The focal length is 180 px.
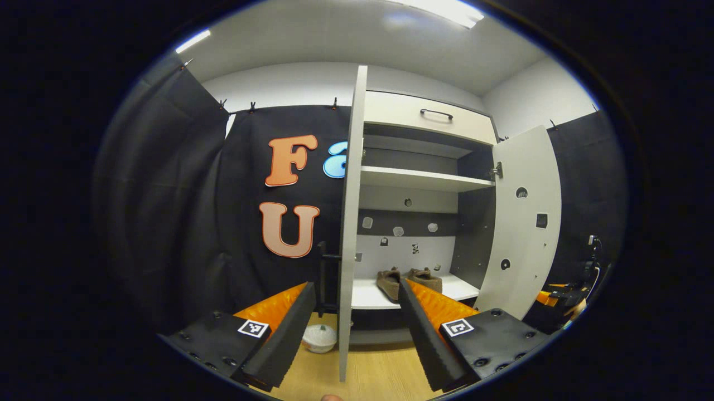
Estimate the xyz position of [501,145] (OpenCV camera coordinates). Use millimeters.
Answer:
(494, -226, 428)

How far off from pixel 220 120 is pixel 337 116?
29.76 inches

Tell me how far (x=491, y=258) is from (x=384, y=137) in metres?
0.623

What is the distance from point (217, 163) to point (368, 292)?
3.378 ft

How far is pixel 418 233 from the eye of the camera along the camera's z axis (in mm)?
752

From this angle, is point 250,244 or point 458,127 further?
point 250,244

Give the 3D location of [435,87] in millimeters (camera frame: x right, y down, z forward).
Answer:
(762, -1273, 1245)

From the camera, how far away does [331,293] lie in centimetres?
82.1

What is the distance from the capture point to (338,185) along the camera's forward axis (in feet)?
2.801

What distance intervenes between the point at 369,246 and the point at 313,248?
11.18 inches

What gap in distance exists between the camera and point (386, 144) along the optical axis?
68.2 centimetres

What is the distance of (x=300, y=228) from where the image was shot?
2.726ft

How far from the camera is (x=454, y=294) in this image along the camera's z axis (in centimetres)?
49.3

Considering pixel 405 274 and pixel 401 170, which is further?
pixel 405 274

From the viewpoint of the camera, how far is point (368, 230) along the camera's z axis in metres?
0.747

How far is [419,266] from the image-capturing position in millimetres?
740

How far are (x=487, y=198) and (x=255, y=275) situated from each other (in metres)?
1.218

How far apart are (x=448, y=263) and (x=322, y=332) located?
2.176ft

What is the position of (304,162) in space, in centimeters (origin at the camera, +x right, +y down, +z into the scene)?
(-26.4, -23.9, 86.8)

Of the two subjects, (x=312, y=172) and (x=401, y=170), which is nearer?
(x=401, y=170)

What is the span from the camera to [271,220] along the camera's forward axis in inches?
32.54
